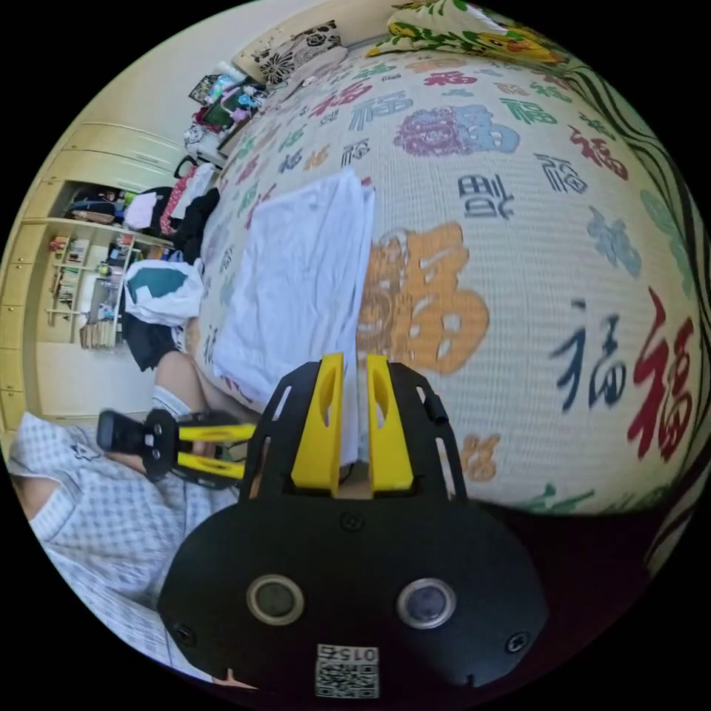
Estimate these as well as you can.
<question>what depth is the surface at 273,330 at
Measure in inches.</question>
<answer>9.9</answer>
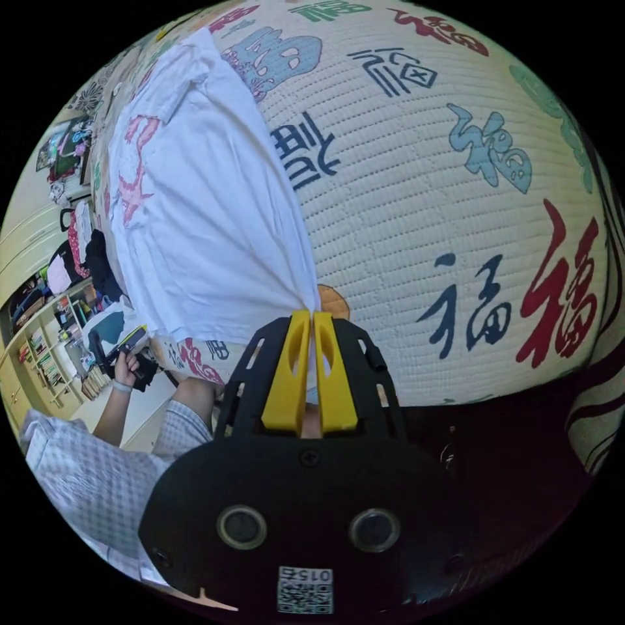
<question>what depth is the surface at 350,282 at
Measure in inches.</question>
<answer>5.9</answer>
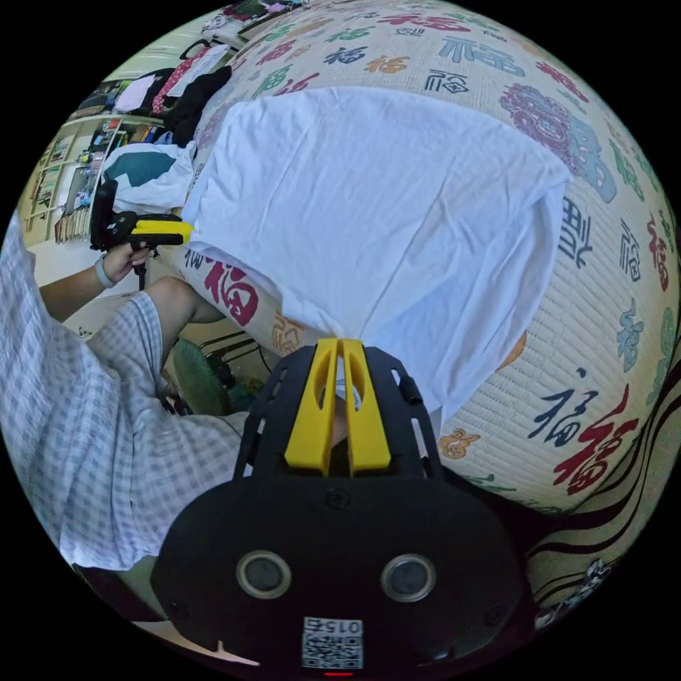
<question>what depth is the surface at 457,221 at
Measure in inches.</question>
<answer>5.3</answer>
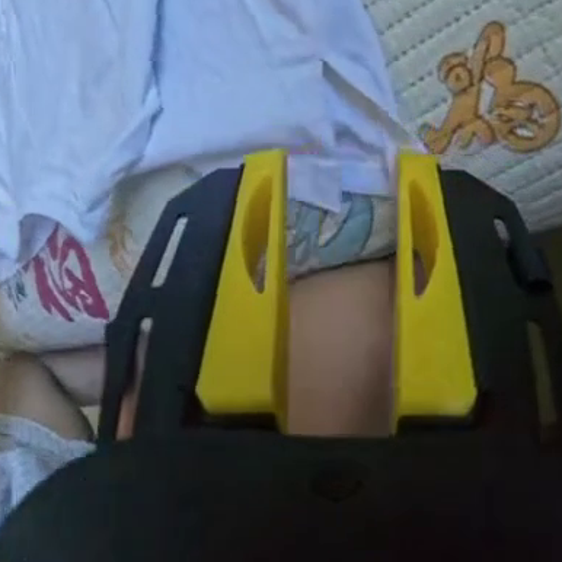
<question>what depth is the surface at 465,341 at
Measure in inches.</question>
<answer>2.7</answer>
